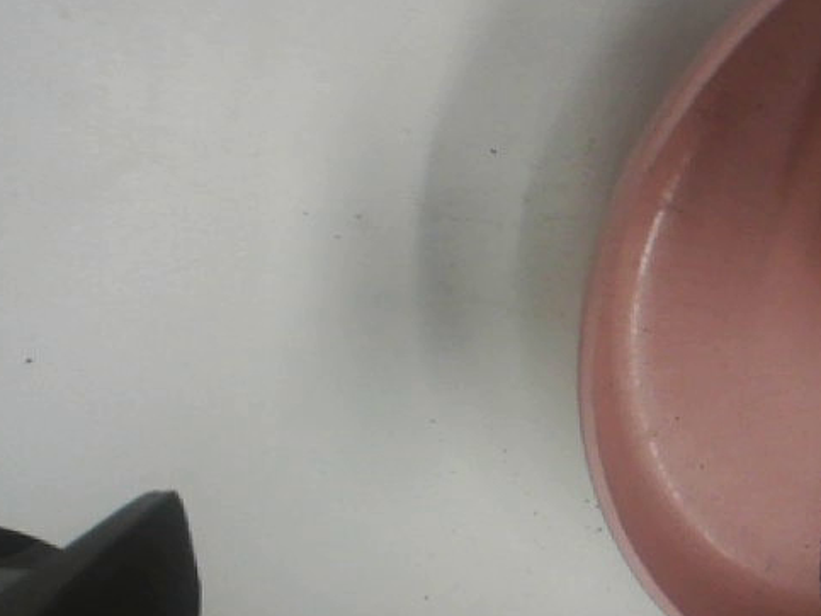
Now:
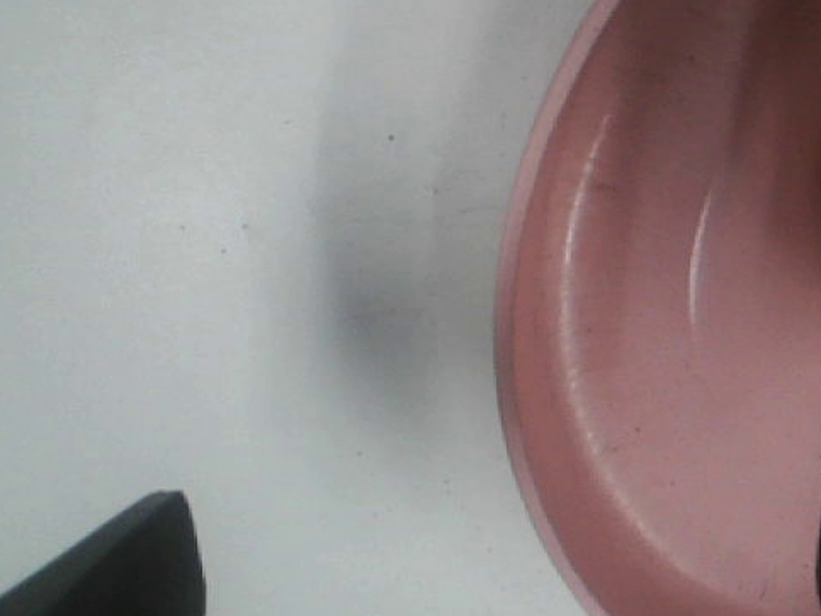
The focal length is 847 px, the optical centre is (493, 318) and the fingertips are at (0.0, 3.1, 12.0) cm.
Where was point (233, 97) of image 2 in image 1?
[363, 105]
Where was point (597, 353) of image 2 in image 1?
[654, 349]
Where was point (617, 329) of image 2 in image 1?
[673, 331]
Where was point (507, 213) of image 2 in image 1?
[593, 226]
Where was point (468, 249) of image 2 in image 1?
[546, 251]
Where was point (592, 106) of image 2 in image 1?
[678, 143]
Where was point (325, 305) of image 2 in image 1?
[418, 290]
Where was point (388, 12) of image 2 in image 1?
[504, 43]
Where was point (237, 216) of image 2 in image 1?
[353, 208]
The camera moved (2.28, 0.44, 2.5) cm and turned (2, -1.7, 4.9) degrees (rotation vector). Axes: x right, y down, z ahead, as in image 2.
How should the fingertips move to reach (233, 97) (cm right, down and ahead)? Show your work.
Match in image 1: (363, 105)
Lens distortion: small
With the camera's turn undone = (363, 105) rotated by (-2, 1.7, -4.9) degrees = (373, 148)
Shift in x = 373 - 233 = 140 px
Pixels from centre = 373 - 493 = -120 px
Depth = (focal length * move right - pixels from centre * move ahead) / shift = (847 * 2.28 - (-120) * 2.5) / 140 = (1931.16 - (-300)) / 140 = 2231.16 / 140 = 15.9 cm
Right of the camera = (x - centre x) * depth / focal length = (233 - 493) * 15.9 / 847 = -4.9 cm
Down from the camera = (y - centre y) * depth / focal length = (97 - 318) * 15.9 / 847 = -4.1 cm
Offset = (right, down, depth) - fingertips = (-4.9, -4.1, 15.9) - (0.0, 3.1, 12.0) = (-4.9, -7.2, 3.9) cm
Would closing now pinch that exact spot? no
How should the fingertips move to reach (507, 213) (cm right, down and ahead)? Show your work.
Match in image 1: (593, 226)
Lens distortion: small
With the camera's turn undone = (593, 226) rotated by (-2, 1.7, -4.9) degrees = (611, 246)
Shift in x = 611 - 507 = 104 px
Pixels from centre = 611 - 493 = 118 px
Depth = (focal length * move right - pixels from centre * move ahead) / shift = (847 * 2.28 - 118 * 2.5) / 104 = (1931.16 - 295) / 104 = 1636.16 / 104 = 15.7 cm
Right of the camera = (x - centre x) * depth / focal length = (507 - 493) * 15.7 / 847 = 0.3 cm
Down from the camera = (y - centre y) * depth / focal length = (213 - 318) * 15.7 / 847 = -1.9 cm
Offset = (right, down, depth) - fingertips = (0.3, -1.9, 15.7) - (0.0, 3.1, 12.0) = (0.3, -5.0, 3.7) cm
Would closing now pinch that exact spot? no
